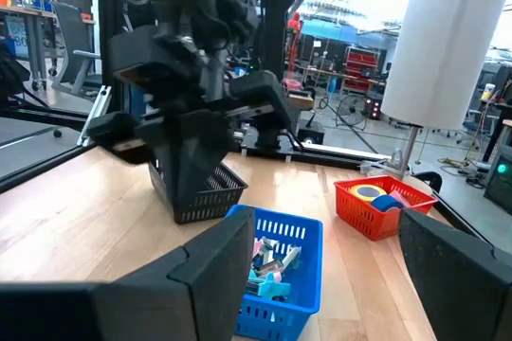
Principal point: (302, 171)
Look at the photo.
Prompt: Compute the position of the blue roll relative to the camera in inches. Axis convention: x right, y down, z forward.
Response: (5.0, 1.9, 18.2)

